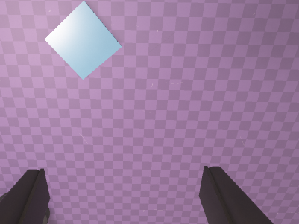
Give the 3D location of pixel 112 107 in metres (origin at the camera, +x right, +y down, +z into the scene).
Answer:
(-0.050, -0.006, 0.345)

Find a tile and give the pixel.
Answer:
(83, 41)

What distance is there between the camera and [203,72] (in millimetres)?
332

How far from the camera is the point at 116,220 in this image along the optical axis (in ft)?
1.449

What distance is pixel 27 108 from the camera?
1.104 feet

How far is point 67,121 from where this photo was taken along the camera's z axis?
0.349 metres

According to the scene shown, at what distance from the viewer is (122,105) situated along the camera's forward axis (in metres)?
0.345

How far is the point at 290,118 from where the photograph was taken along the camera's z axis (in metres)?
0.370

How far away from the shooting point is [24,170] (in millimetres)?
382

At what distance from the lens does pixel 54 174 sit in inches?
15.32

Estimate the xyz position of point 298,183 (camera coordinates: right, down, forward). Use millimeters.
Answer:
(230, 112, 425)

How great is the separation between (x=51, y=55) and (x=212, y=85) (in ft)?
0.665
